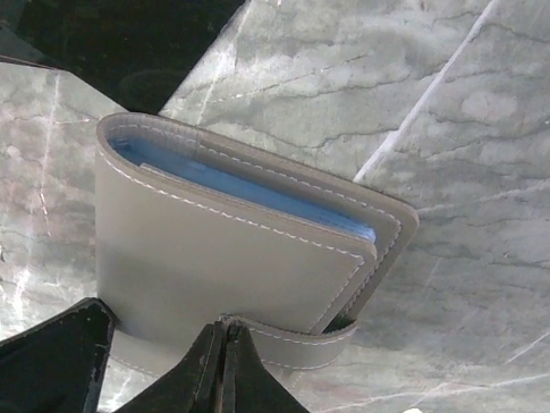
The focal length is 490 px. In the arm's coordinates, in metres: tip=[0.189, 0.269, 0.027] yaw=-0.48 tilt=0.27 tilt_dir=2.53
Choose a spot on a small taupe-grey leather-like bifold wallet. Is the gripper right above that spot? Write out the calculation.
Small taupe-grey leather-like bifold wallet: pixel (247, 238)
Spot straight below the gripper: (243, 285)
Offset right in the picture ≈ 0.006 m
Offset up in the picture ≈ 0.037 m
Picture right, in the arm's axes = (cos(yaw), sin(yaw)) = (cos(-0.48), sin(-0.48)) = (0.887, -0.462)
Picture up, in the arm's axes = (-sin(yaw), cos(yaw)) = (0.462, 0.887)
Move = offset right × picture right + offset up × picture up = 0.006 × (0.887, -0.462) + 0.037 × (0.462, 0.887) = (0.022, 0.030) m
Goal = tip + move = (0.189, 0.269) + (0.022, 0.030) = (0.211, 0.299) m
Distance to move = √(0.022² + 0.030²) = 0.037 m
Lined up (within 0.02 m)? 0.037 ≥ 0.02, so no
